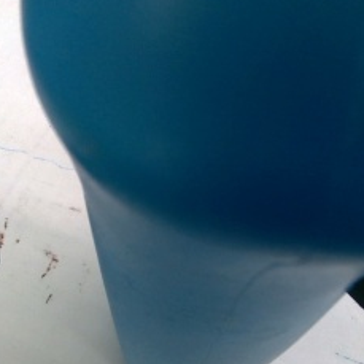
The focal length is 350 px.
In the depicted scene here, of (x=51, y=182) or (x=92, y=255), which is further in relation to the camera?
(x=51, y=182)

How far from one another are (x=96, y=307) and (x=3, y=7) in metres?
0.306

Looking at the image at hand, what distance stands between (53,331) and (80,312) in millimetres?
15

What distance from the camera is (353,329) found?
0.572ft

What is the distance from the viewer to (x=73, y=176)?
0.680 feet

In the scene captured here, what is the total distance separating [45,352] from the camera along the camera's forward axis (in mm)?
152

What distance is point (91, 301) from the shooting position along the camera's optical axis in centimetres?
16.7

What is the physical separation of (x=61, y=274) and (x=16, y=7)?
0.279 m

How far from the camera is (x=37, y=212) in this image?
19.1cm

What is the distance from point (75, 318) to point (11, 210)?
75mm

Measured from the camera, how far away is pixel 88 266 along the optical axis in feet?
0.580

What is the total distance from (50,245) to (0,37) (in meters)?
0.213

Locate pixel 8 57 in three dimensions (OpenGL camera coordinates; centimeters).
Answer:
(-14.5, 10.4, -26.9)

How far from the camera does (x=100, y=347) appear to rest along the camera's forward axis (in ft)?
0.512

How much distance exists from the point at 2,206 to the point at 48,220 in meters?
0.031

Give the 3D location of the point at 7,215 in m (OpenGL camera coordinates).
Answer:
(-0.102, -0.020, -0.188)

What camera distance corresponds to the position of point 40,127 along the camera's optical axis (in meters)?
0.228

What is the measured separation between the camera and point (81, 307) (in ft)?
0.540

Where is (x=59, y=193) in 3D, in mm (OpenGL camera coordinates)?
(-74, -7, -200)
